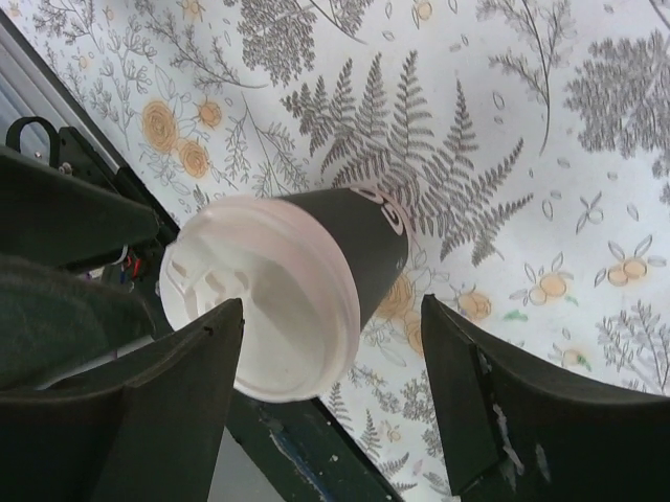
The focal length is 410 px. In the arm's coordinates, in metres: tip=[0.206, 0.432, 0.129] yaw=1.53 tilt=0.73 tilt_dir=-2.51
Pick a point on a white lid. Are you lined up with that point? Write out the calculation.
White lid: pixel (264, 253)
Where the gripper would land, going straight down: (331, 308)
Error right in the picture ≈ -0.020 m
Error up in the picture ≈ 0.021 m
Picture right, in the arm's axes = (cos(yaw), sin(yaw)) = (cos(1.53), sin(1.53)) = (0.041, 0.999)
Picture up, in the arm's axes = (-sin(yaw), cos(yaw)) = (-0.999, 0.041)
Move = error right · picture right + error up · picture up = -0.020 · (0.041, 0.999) + 0.021 · (-0.999, 0.041) = (-0.022, -0.019) m
Target = tip + move = (0.206, 0.432) + (-0.022, -0.019) = (0.184, 0.413) m
Length of the move = √((-0.022)² + (-0.019)²) = 0.029 m
Lined up (within 0.02 m)? 0.029 ≥ 0.02, so no
